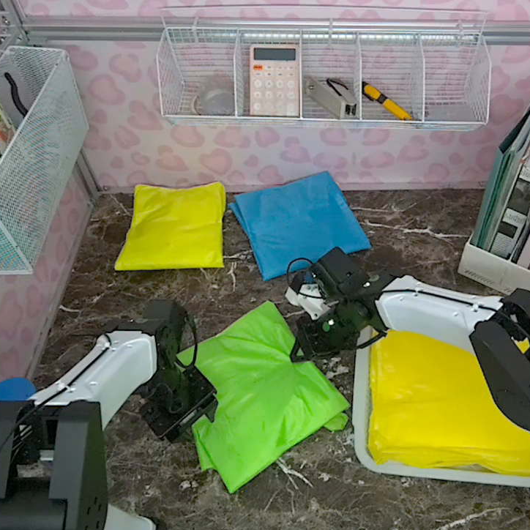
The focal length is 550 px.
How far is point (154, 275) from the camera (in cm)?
109.2
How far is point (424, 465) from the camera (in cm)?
75.7
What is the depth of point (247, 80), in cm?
97.1
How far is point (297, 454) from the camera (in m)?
0.865
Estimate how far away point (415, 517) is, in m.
0.803
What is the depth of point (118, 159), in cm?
121.5
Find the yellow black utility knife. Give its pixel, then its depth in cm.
(371, 91), 101.4 cm
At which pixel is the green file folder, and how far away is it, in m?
(509, 157), 0.858 m
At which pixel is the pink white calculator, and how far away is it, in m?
(274, 66), 0.966 m
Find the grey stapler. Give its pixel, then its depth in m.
(340, 101), 0.908 m
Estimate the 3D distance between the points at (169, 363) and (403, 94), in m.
0.656
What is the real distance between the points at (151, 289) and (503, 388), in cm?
71.9
